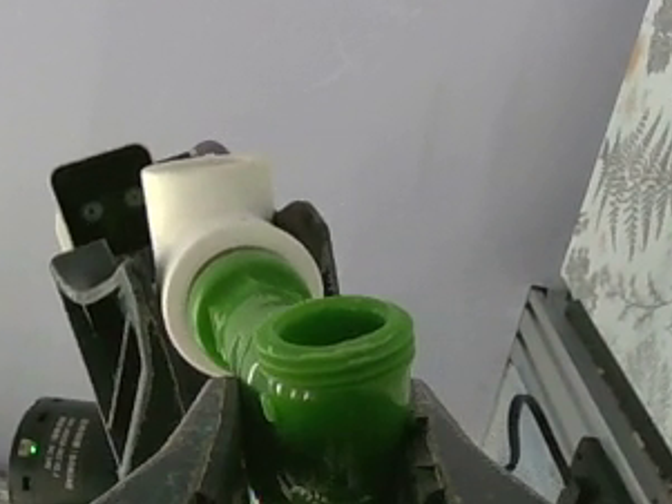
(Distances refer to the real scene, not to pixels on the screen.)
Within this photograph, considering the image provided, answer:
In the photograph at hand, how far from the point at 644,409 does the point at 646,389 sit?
0.040 feet

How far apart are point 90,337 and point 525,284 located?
559 millimetres

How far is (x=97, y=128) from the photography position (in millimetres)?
716

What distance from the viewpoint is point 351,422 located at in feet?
0.421

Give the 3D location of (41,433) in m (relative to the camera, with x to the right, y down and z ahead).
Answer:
(-0.122, 0.076, 0.359)

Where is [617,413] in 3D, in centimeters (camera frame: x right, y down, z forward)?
(18.2, 10.5, 56.0)

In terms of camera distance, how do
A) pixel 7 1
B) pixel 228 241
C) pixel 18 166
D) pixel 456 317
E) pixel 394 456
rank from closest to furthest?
pixel 394 456 < pixel 228 241 < pixel 7 1 < pixel 18 166 < pixel 456 317

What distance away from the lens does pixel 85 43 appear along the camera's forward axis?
69.1 cm

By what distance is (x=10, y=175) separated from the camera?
0.729 metres

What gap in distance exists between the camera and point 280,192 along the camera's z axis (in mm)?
741

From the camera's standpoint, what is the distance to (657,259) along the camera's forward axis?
0.540 m

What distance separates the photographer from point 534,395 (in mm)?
715

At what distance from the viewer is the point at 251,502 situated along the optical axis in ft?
0.451

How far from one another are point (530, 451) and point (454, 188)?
22.6cm

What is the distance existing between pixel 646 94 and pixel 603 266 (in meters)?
0.121

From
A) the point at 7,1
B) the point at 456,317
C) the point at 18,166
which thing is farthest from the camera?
the point at 456,317

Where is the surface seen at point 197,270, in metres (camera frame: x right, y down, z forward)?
(-0.032, 0.005, 0.203)

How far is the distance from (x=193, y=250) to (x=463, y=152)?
1.818 ft

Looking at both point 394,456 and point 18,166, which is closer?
point 394,456

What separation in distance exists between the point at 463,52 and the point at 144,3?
0.251 m

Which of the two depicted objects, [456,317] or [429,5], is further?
[456,317]

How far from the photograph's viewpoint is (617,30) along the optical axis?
2.281 ft

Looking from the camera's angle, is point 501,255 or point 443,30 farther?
point 501,255
